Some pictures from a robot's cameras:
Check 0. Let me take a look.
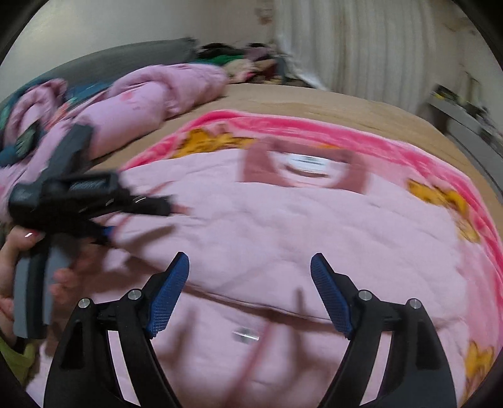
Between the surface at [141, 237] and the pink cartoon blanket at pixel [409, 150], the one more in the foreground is the surface at [141, 237].
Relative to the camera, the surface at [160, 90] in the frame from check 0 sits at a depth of 0.645 m.
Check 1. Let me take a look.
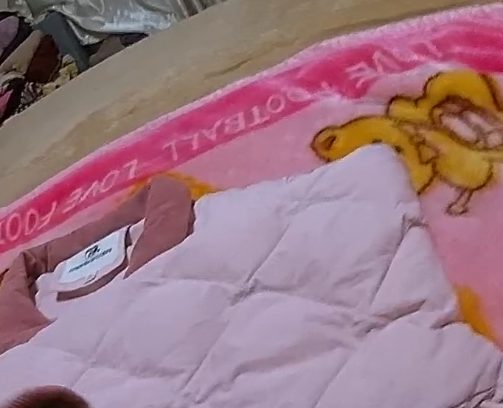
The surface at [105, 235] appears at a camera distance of 0.451 m.
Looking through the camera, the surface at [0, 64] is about 1.875 m away.
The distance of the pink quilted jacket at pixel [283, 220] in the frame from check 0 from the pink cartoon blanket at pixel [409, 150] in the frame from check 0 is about 0.521 m.
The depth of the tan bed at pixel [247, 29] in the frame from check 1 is 0.964 m.
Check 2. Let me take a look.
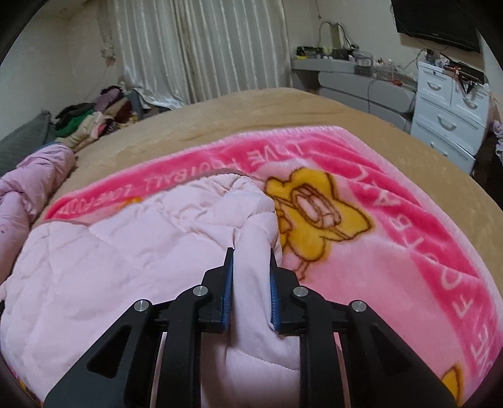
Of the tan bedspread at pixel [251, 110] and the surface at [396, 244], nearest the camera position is the surface at [396, 244].
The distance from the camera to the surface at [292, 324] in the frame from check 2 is 0.061 m.
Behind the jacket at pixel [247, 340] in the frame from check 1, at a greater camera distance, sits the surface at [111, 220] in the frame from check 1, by 0.229 m.
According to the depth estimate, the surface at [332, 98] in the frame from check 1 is 0.507 m from the camera.
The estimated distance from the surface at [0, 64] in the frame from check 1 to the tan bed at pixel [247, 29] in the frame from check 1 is 1.521 m.
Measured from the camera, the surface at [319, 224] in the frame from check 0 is 0.199 m away.
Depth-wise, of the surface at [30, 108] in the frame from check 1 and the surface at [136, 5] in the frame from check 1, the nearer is the surface at [30, 108] in the frame from check 1.
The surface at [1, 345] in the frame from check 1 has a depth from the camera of 0.361 m.
